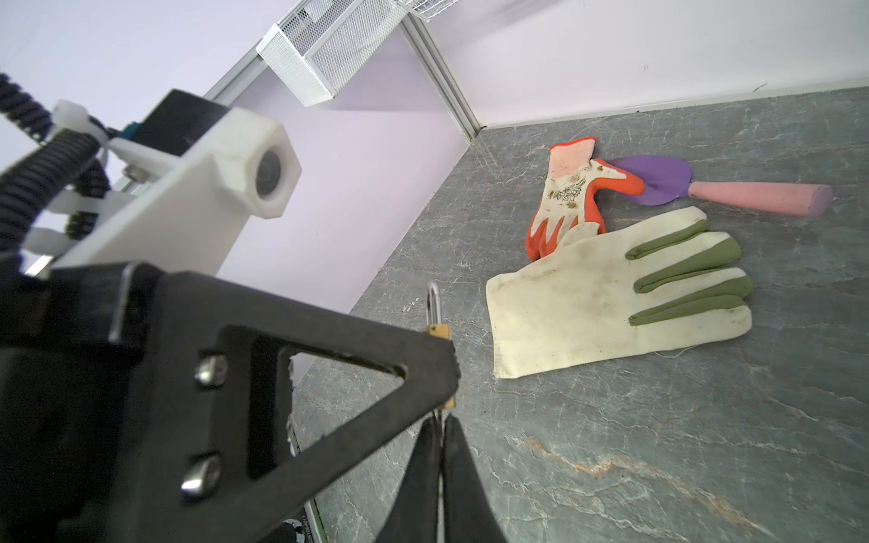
Of the two ends of the x-interval covering the pink handle and the orange glove, which, left or right, is set by the pink handle?
(A) right
(B) left
A
If an ultrasonic sensor beside the lens pinged both, which echo would return last: the pink handle or the orange glove?
(A) the orange glove
(B) the pink handle
A
If the orange glove is dragged toward the pink handle, which side of the orange glove leads, left or right?
(A) left
(B) right
B
